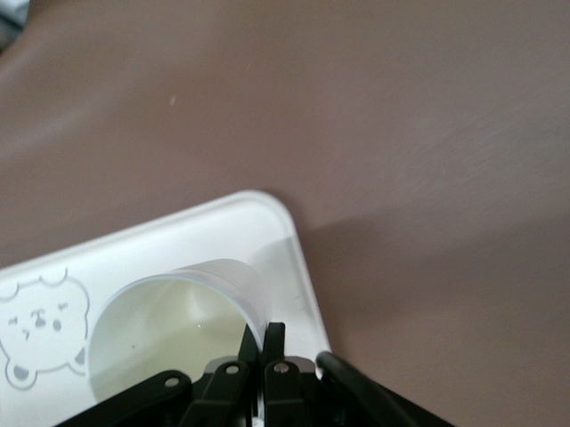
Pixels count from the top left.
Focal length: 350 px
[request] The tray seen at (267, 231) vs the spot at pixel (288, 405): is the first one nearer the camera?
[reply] No
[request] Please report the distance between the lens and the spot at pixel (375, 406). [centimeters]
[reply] ~9.5 cm
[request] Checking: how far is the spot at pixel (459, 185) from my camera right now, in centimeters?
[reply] ~23.5 cm
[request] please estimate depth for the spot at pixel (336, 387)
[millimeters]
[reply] ~106 mm
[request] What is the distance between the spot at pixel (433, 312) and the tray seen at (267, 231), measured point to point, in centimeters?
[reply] ~13.0 cm
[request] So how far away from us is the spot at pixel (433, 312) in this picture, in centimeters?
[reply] ~23.9 cm
